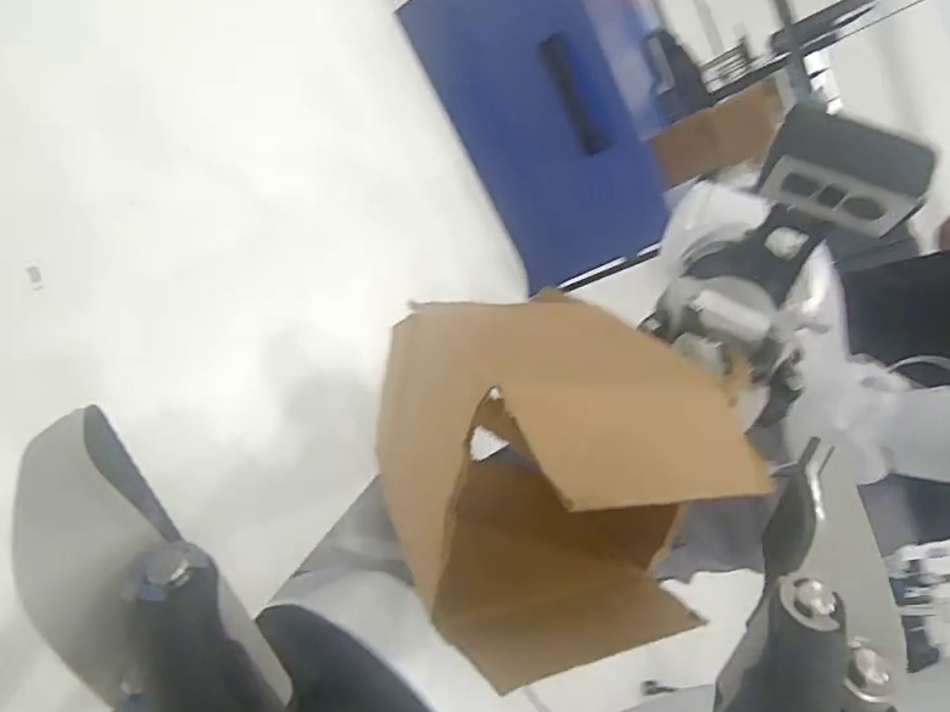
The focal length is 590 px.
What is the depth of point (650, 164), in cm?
71.5
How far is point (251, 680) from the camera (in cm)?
7.0
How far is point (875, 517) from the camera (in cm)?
76.1
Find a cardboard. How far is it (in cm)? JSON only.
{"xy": [737, 132], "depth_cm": 81.6}
